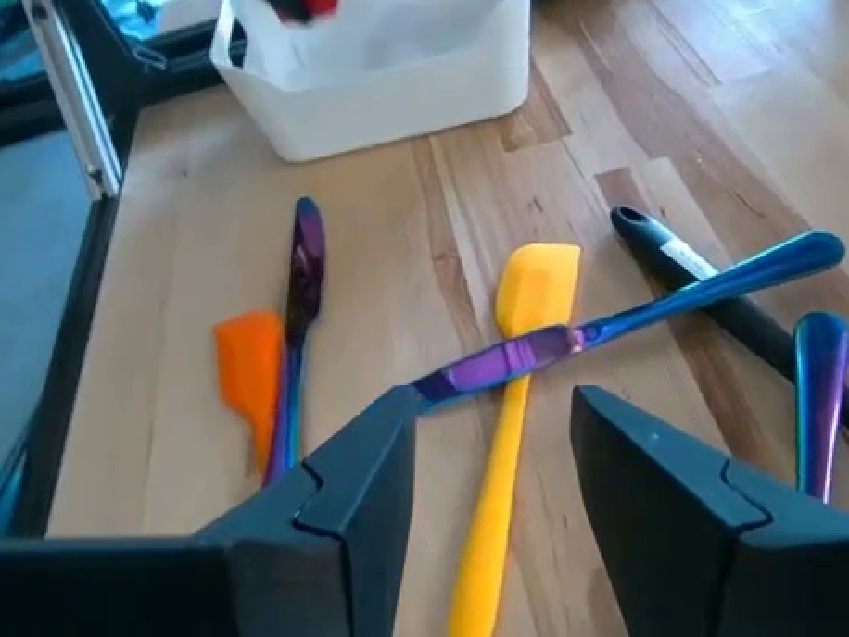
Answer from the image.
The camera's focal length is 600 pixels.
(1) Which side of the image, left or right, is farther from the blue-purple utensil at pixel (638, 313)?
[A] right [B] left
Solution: [B] left
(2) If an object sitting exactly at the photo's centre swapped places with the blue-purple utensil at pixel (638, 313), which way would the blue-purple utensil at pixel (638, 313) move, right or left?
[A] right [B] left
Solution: [B] left
